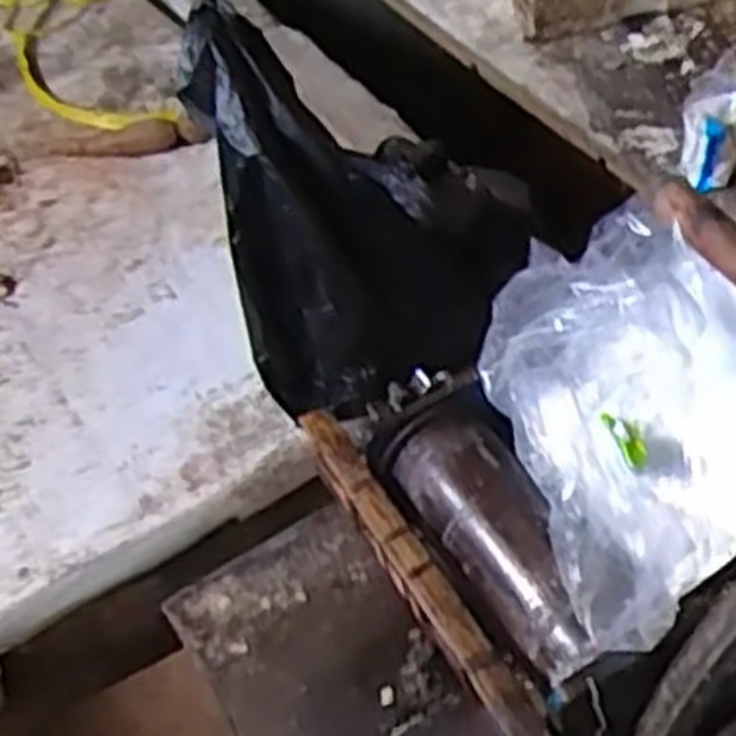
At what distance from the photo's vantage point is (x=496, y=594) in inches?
20.86

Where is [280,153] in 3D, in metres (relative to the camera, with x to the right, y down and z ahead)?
(-0.063, -0.155, 0.821)

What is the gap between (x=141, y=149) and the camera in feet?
3.98

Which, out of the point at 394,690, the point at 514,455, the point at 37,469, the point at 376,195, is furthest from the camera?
the point at 37,469

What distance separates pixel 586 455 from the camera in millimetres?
549

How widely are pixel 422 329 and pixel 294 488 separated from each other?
17.5 cm

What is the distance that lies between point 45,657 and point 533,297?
0.52 meters

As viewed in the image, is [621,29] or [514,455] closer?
[514,455]

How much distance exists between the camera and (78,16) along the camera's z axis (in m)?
1.39

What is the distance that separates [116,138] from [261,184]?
0.45 metres

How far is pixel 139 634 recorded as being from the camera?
91.7 centimetres

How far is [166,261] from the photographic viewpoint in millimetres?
1089

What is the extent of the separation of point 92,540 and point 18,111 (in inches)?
23.99

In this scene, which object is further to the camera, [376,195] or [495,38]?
[495,38]

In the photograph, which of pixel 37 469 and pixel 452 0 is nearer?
pixel 37 469

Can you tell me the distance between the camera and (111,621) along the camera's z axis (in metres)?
0.89

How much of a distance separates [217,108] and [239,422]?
259 mm

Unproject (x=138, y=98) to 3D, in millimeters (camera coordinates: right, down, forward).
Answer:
(-259, -304, 1284)

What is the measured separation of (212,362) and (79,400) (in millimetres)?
115

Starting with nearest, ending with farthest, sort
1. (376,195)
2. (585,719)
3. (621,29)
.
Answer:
(585,719)
(376,195)
(621,29)

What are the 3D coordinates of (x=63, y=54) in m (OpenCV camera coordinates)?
(-0.358, -0.370, 1.345)

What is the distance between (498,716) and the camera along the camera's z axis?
18.94 inches

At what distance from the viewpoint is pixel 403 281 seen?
845mm
